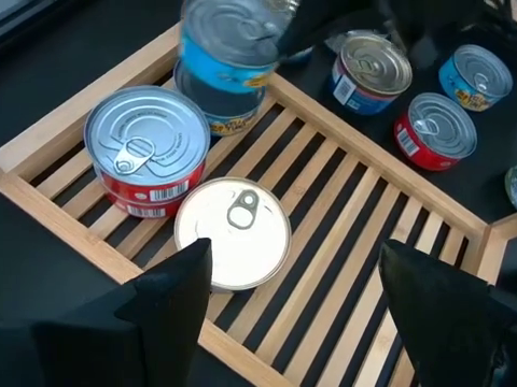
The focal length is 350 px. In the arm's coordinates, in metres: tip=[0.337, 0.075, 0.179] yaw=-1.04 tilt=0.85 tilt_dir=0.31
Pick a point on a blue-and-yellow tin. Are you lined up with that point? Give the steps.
Blue-and-yellow tin: at (224, 102)
Going straight down, the gripper lands at: (219, 327)
Error right in the image ≈ -0.014 m
Error up in the image ≈ 0.174 m
Image right, in the arm's axes = (cos(yaw), sin(yaw)) = (cos(-1.04), sin(-1.04)) = (0.506, -0.862)
Image up, in the arm's axes = (-sin(yaw), cos(yaw)) = (0.862, 0.506)
Move = error right · image right + error up · image up = -0.014 · (0.506, -0.862) + 0.174 · (0.862, 0.506) = (0.143, 0.100) m
Goal = tip + move = (0.337, 0.075) + (0.143, 0.100) = (0.480, 0.175) m
Length of the move = √(0.143² + 0.100²) = 0.174 m
Lined up (within 0.02 m)? 0.174 ≥ 0.02, so no
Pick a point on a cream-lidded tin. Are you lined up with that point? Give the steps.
Cream-lidded tin: at (235, 232)
Going straight down, the gripper lands at: (219, 327)
Error right in the image ≈ 0.001 m
Error up in the image ≈ 0.062 m
Image right, in the arm's axes = (cos(yaw), sin(yaw)) = (cos(-1.04), sin(-1.04)) = (0.506, -0.862)
Image up, in the arm's axes = (-sin(yaw), cos(yaw)) = (0.862, 0.506)
Move = error right · image right + error up · image up = 0.001 · (0.506, -0.862) + 0.062 · (0.862, 0.506) = (0.054, 0.031) m
Goal = tip + move = (0.337, 0.075) + (0.054, 0.031) = (0.391, 0.106) m
Length of the move = √(0.054² + 0.031²) = 0.062 m
Lined up (within 0.02 m)? 0.062 ≥ 0.02, so no
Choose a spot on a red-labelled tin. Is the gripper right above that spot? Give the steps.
Red-labelled tin: at (147, 145)
Going straight down, the gripper lands at: (219, 327)
Error right in the image ≈ -0.067 m
Error up in the image ≈ 0.113 m
Image right, in the arm's axes = (cos(yaw), sin(yaw)) = (cos(-1.04), sin(-1.04)) = (0.506, -0.862)
Image up, in the arm's axes = (-sin(yaw), cos(yaw)) = (0.862, 0.506)
Move = error right · image right + error up · image up = -0.067 · (0.506, -0.862) + 0.113 · (0.862, 0.506) = (0.064, 0.115) m
Goal = tip + move = (0.337, 0.075) + (0.064, 0.115) = (0.401, 0.190) m
Length of the move = √(0.064² + 0.115²) = 0.132 m
Lined up (within 0.02 m)? 0.132 ≥ 0.02, so no
